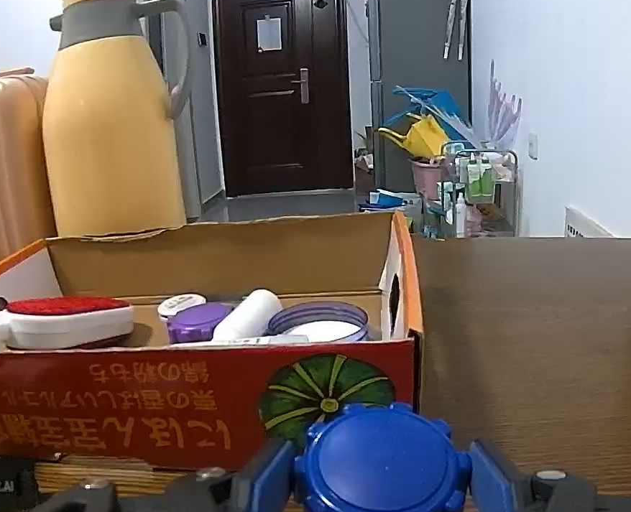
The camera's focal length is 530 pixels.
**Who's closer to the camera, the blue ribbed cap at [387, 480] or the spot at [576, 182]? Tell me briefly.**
The blue ribbed cap at [387, 480] is closer to the camera.

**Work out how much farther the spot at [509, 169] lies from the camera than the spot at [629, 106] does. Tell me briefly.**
About 913 millimetres further away.

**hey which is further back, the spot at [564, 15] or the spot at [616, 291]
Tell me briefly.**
The spot at [564, 15] is the farther one.

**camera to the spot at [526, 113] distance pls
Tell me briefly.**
The depth is 1808 millimetres.

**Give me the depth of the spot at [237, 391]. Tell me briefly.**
Approximately 221 millimetres.

